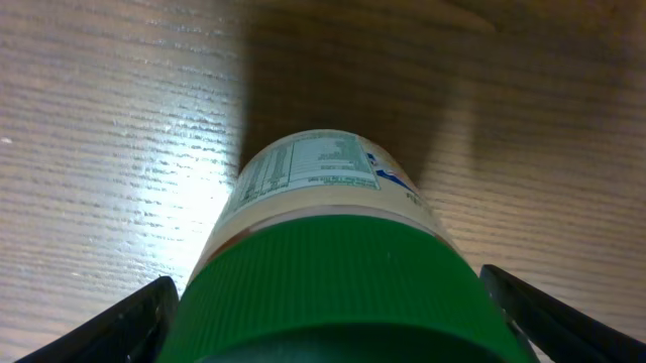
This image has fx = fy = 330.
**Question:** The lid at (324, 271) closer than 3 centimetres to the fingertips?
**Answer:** no

